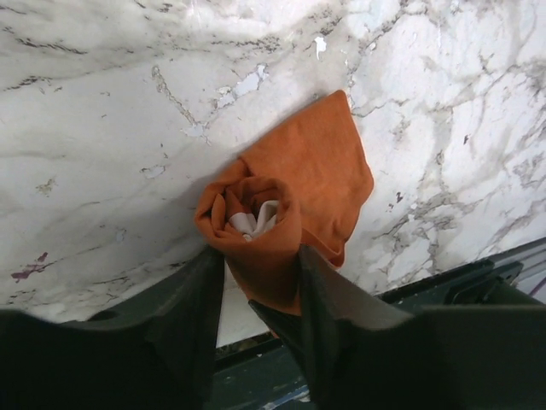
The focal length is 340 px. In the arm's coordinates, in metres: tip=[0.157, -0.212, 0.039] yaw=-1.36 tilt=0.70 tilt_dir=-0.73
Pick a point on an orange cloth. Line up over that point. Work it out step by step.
Orange cloth: at (308, 166)
Spot straight below the gripper: (260, 251)
Error right in the image ≈ 0.043 m
Error up in the image ≈ 0.025 m
Image right, in the arm's axes = (cos(yaw), sin(yaw)) = (cos(-1.36), sin(-1.36)) = (0.209, -0.978)
Image up, in the arm's axes = (-sin(yaw), cos(yaw)) = (0.978, 0.209)
Move = error right * image right + error up * image up = 0.043 * (0.209, -0.978) + 0.025 * (0.978, 0.209) = (0.033, -0.037) m
Target = tip + move = (0.157, -0.212) + (0.033, -0.037) = (0.190, -0.249) m
Length of the move = sqrt(0.033^2 + (-0.037)^2) = 0.050 m
Lined up to begin with (within 0.02 m)? 0.050 >= 0.02, so no
